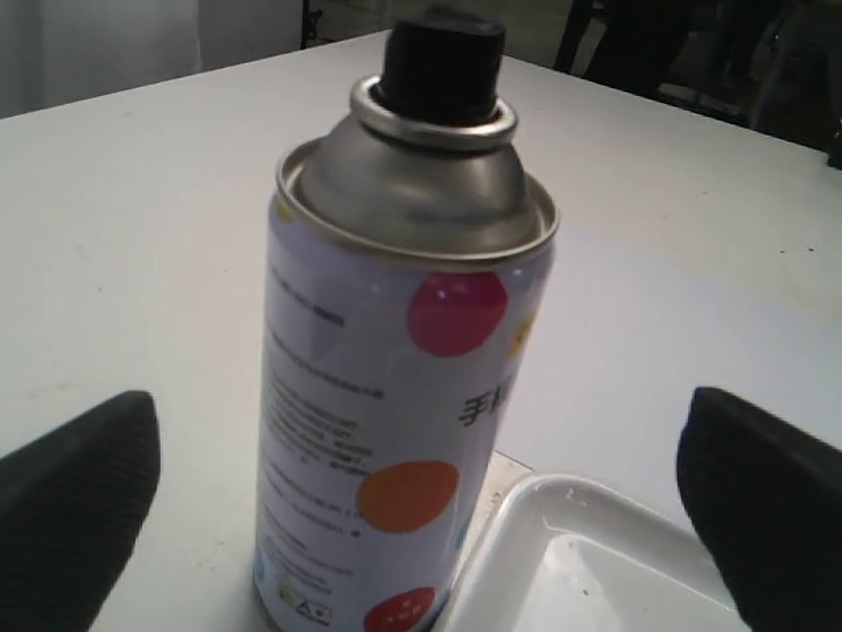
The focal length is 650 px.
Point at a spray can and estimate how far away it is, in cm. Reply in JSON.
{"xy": [411, 224], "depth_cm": 11.3}
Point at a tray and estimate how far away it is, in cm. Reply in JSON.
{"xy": [569, 558], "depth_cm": 21.7}
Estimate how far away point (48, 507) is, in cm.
7.5
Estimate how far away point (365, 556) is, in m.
0.15
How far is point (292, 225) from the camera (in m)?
0.12
